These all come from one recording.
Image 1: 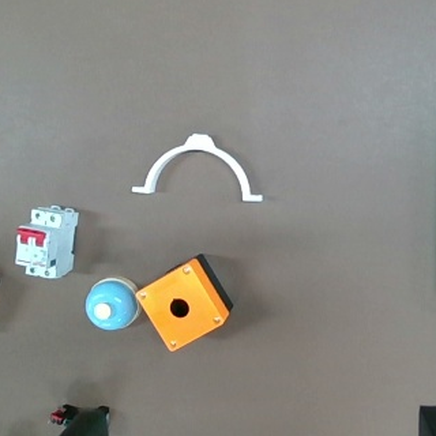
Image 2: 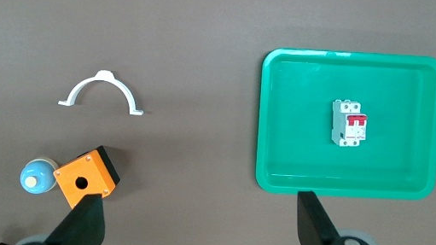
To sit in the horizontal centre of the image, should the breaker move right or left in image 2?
left
